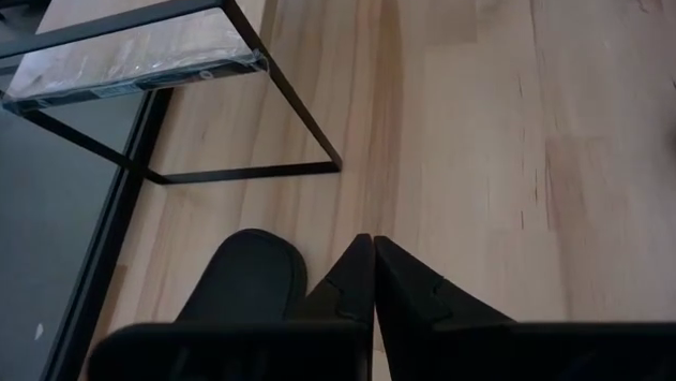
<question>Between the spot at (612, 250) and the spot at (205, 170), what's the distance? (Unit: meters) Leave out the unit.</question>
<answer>0.350</answer>
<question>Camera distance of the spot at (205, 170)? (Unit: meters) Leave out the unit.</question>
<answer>0.357</answer>
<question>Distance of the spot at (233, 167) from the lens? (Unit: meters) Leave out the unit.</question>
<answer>0.347</answer>
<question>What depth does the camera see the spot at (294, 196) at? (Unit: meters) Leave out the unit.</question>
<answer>0.314</answer>
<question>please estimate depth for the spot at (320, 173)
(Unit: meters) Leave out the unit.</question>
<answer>0.314</answer>
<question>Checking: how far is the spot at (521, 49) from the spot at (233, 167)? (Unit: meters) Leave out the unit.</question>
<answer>0.288</answer>
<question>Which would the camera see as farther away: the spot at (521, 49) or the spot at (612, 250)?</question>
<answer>spot at (521, 49)</answer>
